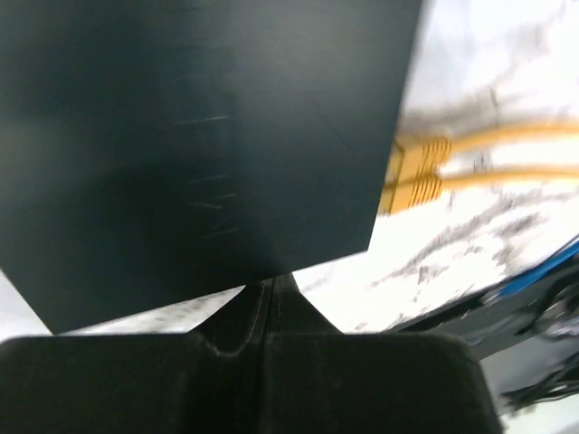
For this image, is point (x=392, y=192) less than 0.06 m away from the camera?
No.
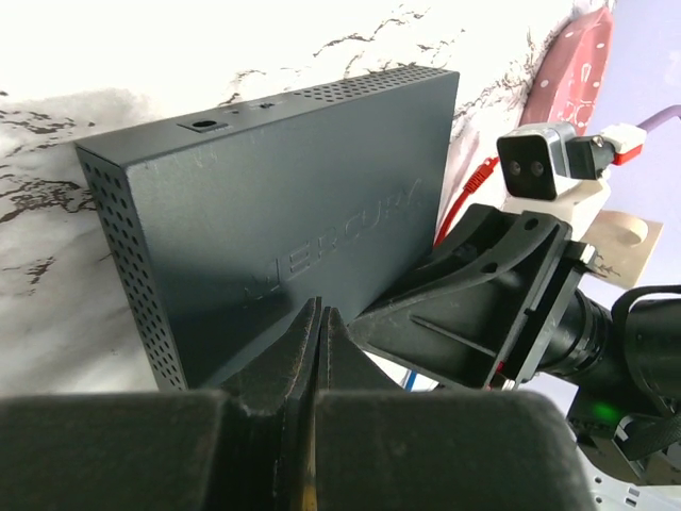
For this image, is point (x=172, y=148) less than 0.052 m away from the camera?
No.
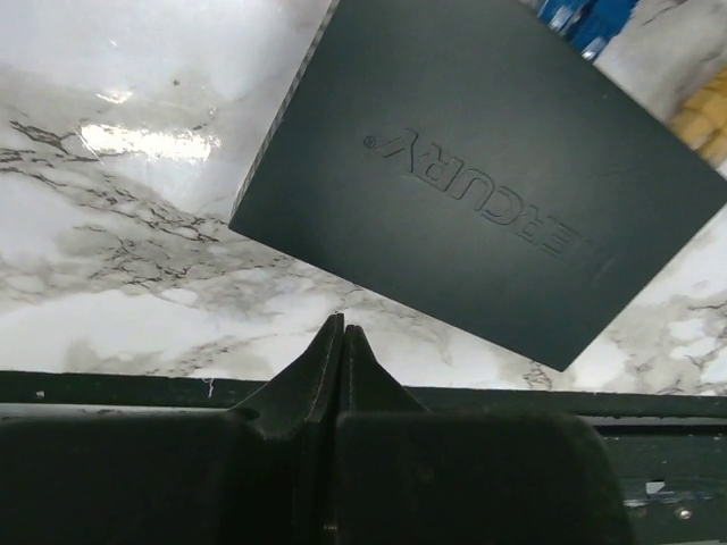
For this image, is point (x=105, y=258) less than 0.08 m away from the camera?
No.
